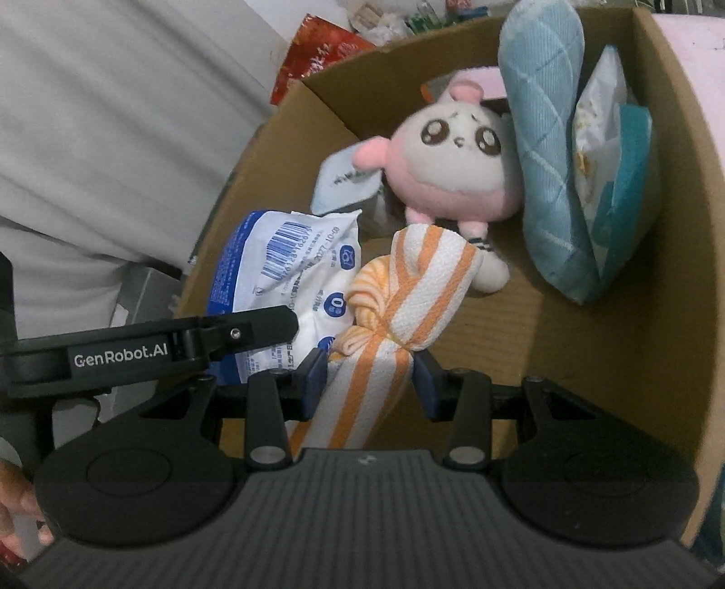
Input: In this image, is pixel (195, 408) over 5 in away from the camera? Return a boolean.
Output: False
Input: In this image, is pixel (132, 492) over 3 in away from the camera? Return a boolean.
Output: False
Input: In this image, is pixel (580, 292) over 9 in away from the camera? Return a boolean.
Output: False
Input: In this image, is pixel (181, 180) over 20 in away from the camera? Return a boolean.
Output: True
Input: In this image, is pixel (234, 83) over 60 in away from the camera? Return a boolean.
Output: False
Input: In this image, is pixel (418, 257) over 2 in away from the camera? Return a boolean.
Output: True
